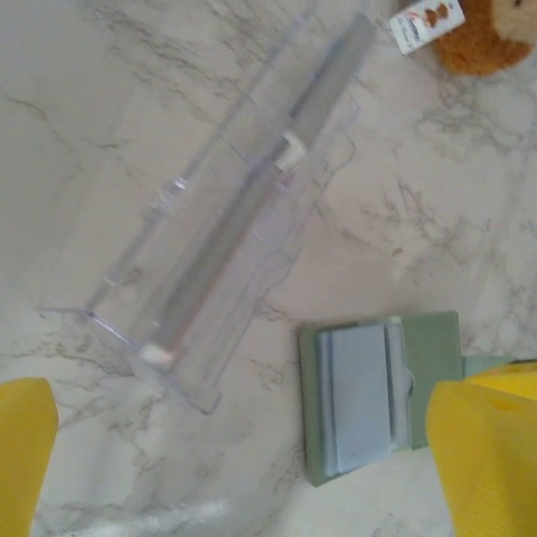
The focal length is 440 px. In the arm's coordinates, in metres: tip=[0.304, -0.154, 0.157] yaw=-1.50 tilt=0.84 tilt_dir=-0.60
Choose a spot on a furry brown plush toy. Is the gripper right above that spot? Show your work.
Furry brown plush toy: at (500, 33)
Where the gripper would land: (73, 352)
Error right in the picture ≈ 0.313 m
Error up in the picture ≈ 0.255 m
Picture right, in the arm's axes = (cos(yaw), sin(yaw)) = (cos(-1.50), sin(-1.50)) = (0.071, -0.997)
Picture up, in the arm's axes = (-sin(yaw), cos(yaw)) = (0.997, 0.071)
Move = error right · picture right + error up · picture up = 0.313 · (0.071, -0.997) + 0.255 · (0.997, 0.071) = (0.276, -0.294) m
Target = tip + move = (0.304, -0.154) + (0.276, -0.294) = (0.580, -0.448) m
Length of the move = √(0.276² + (-0.294)²) = 0.403 m
Lined up (within 0.02 m)? 0.403 ≥ 0.02, so no
